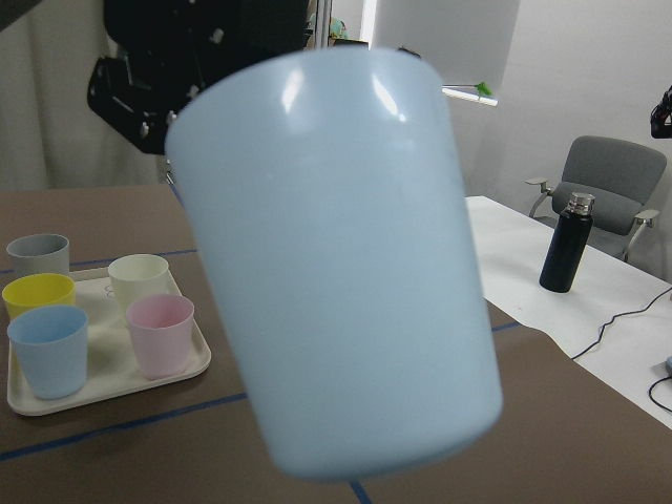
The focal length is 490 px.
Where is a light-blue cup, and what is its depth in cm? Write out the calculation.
Location: (59, 345)
Edges: (47, 306), (47, 398)
Size in pixels = 398 - 306 = 92 px
Actual size ≈ 10.1 cm
Depth = focal length × actual size / size in pixels = 490 × 10.1 / 92 = 53.8 cm
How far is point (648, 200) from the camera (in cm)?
231.9
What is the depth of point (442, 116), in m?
0.135
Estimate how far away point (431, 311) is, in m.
0.121
